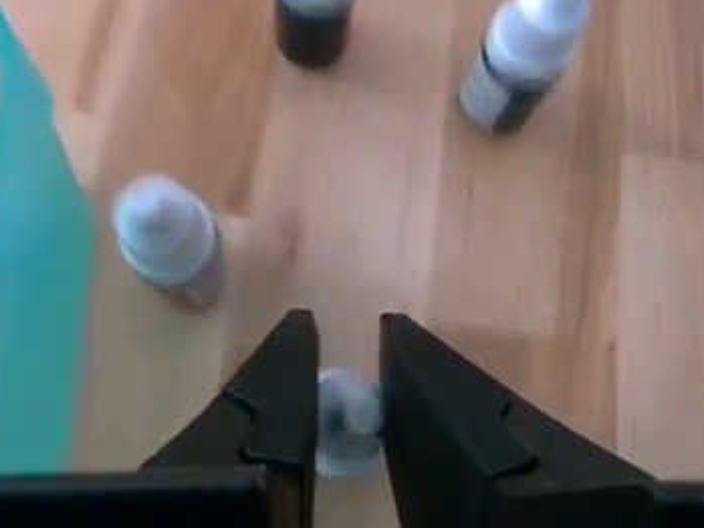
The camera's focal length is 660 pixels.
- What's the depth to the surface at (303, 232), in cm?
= 15.4
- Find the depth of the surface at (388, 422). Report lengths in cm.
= 9.9
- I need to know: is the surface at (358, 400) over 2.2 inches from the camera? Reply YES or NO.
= YES
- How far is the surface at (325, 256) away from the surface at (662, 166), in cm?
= 8.7
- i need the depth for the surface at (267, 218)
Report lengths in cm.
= 15.4
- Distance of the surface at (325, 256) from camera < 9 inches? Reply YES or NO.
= YES
